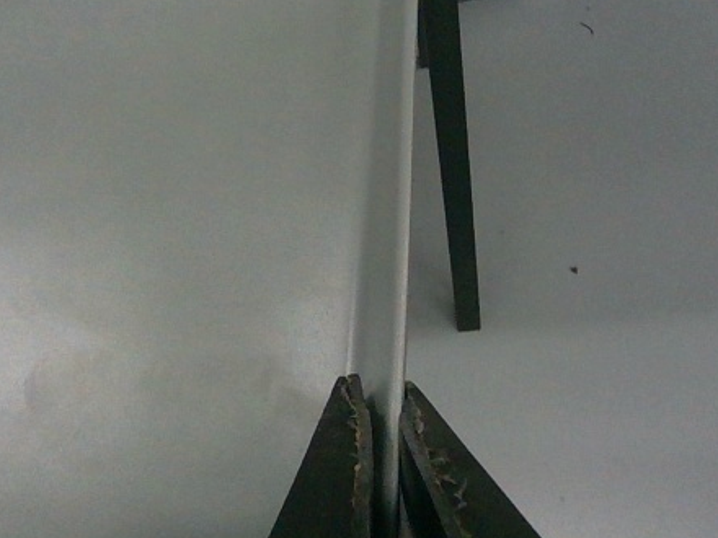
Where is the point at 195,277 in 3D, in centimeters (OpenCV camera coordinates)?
(-2.9, 0.2, 11.5)

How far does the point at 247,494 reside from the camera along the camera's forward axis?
0.105 metres

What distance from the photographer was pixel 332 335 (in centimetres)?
11.3

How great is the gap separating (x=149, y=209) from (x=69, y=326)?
0.026 meters

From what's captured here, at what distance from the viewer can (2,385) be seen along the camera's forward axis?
111 mm

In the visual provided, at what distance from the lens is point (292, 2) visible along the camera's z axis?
0.464 ft

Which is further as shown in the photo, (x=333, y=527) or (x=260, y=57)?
(x=260, y=57)

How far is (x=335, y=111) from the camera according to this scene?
0.426 ft

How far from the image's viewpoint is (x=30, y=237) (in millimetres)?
121

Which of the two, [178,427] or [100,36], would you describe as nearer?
[178,427]

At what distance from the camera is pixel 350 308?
4.49 inches

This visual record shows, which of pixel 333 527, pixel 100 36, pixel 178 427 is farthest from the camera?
pixel 100 36

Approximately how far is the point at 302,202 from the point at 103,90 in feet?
0.173

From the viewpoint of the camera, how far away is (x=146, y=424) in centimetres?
10.8

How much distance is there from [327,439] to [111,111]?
88mm

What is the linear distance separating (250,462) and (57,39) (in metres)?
0.105

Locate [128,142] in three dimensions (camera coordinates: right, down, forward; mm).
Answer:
(-46, -26, 128)

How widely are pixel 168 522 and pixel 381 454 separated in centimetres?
3.9

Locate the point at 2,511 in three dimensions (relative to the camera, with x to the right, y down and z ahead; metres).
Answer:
(-0.059, 0.040, 0.105)

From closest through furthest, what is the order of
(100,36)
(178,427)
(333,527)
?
1. (333,527)
2. (178,427)
3. (100,36)

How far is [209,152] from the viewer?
12.6cm

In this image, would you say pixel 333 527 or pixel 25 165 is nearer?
pixel 333 527

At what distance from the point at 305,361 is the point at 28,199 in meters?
0.065
